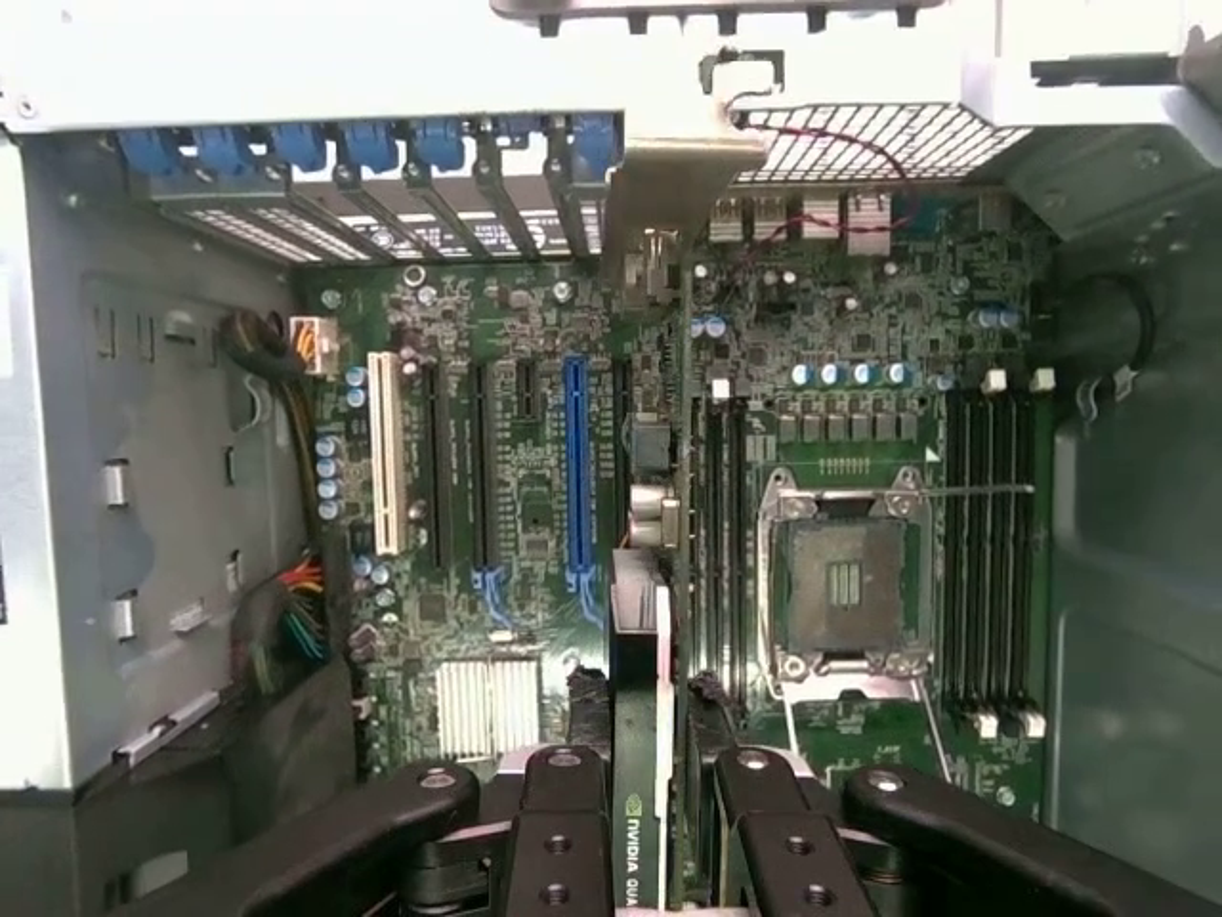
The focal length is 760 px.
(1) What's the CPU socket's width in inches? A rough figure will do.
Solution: 3 inches
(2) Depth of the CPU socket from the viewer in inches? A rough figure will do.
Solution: 13 inches
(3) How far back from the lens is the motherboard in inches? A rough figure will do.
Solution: 13 inches
